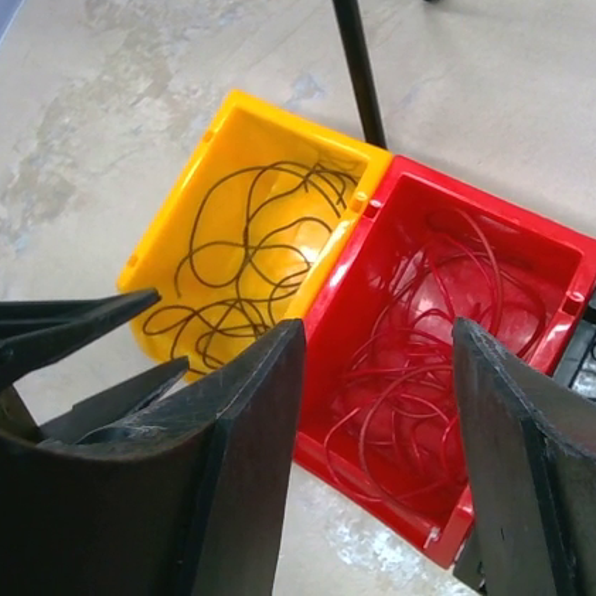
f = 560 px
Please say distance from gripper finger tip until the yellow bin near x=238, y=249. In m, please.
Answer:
0.272 metres
